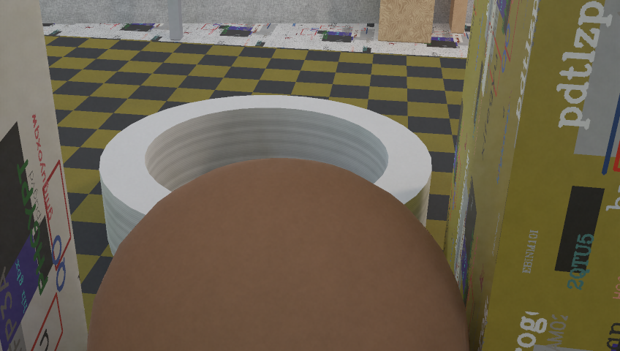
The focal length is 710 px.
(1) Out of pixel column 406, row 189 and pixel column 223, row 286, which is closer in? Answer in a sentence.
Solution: The nearer one is pixel column 223, row 286.
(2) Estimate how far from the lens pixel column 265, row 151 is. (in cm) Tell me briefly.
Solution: 26.7 cm.
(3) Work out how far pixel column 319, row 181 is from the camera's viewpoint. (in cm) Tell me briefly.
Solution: Roughly 11.4 cm from the viewpoint.
